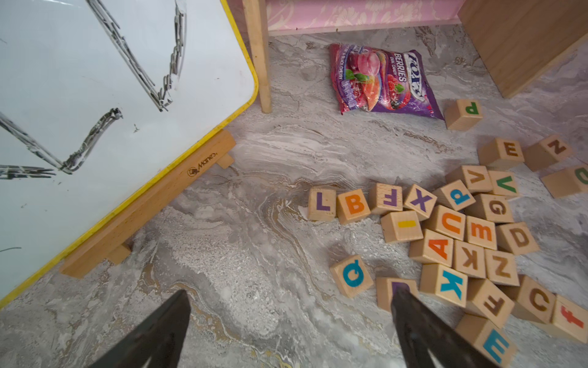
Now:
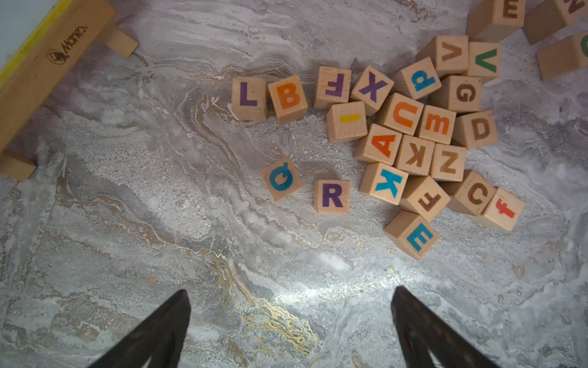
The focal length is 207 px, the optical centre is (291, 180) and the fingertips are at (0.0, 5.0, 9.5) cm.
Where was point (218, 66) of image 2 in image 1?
[292, 178]
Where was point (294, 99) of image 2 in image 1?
[359, 207]
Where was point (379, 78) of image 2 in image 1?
[424, 194]
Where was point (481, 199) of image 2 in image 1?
[544, 305]
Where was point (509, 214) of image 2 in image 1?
[578, 323]
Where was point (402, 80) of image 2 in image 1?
[442, 195]
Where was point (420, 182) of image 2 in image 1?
[481, 285]
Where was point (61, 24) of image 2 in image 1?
[204, 152]
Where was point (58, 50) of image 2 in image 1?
[195, 167]
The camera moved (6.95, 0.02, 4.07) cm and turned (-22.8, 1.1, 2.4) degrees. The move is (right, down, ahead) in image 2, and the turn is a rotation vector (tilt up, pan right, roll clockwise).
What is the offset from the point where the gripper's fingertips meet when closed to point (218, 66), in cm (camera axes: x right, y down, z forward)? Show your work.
In image 1: (292, 178)
Lens distortion: small
Corrected for the turn = (292, 178) rotated by (22.8, -1.1, -2.4) degrees = (286, 91)
Disparity in x = 286 - 218 = 68 px
Pixels from centre = 286 - 291 = -5 px
Depth = (focal length * move right - pixels from centre * move ahead) / disparity = (207 * 6.95 - (-5) * 4.07) / 68 = (1438.65 - (-20.35)) / 68 = 1459 / 68 = 21.5 cm
Right of the camera ≈ -7.6 cm
Down from the camera ≈ -11.1 cm
Offset = (right, down, depth) - fingertips = (-7.6, -11.1, 21.5) - (0.0, 5.0, 9.5) = (-7.6, -16.1, 12.0) cm
Between the fingers? no
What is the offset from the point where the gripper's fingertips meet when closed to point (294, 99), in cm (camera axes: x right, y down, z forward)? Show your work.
In image 1: (359, 207)
Lens distortion: small
Corrected for the turn = (359, 207) rotated by (22.8, -1.1, -2.4) degrees = (356, 120)
Disparity in x = 356 - 294 = 62 px
Pixels from centre = 356 - 291 = 65 px
Depth = (focal length * move right - pixels from centre * move ahead) / disparity = (207 * 6.95 - 65 * 4.07) / 62 = (1438.65 - 264.55) / 62 = 1174.1 / 62 = 18.9 cm
Right of the camera ≈ 0.3 cm
Down from the camera ≈ -7.0 cm
Offset = (right, down, depth) - fingertips = (0.3, -7.0, 18.9) - (0.0, 5.0, 9.5) = (0.3, -12.0, 9.4) cm
Between the fingers? no
